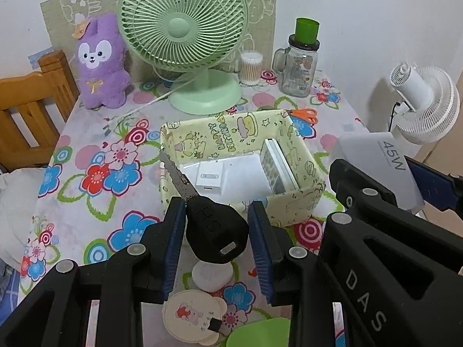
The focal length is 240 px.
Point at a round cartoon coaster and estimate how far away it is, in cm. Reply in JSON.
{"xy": [194, 315], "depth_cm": 23.8}
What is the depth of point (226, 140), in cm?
38.2
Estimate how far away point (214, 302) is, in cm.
25.0
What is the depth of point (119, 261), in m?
0.066
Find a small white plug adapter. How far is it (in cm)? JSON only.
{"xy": [208, 177], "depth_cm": 35.9}
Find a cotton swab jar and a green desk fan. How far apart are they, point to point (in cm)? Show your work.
Cotton swab jar: at (251, 67), depth ≈ 55.4 cm
Green desk fan: at (182, 26), depth ≈ 33.0 cm
Offset across the image ≈ 13.6 cm
Depth offset = 55.4 - 33.0 = 22.4 cm
Distance = sqrt(offset across the image^2 + depth offset^2) = sqrt(13.6^2 + 22.4^2) = 26.2 cm
